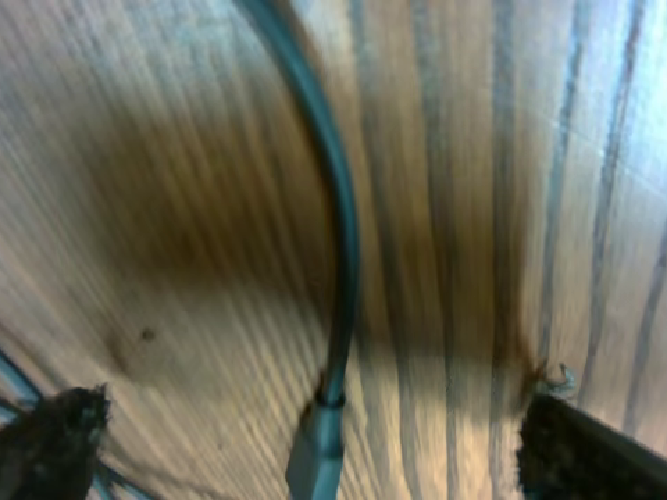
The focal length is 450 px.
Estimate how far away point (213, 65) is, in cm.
6.2
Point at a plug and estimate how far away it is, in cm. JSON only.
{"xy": [316, 453], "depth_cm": 10.9}
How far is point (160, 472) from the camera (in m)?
0.132
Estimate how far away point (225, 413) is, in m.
0.110
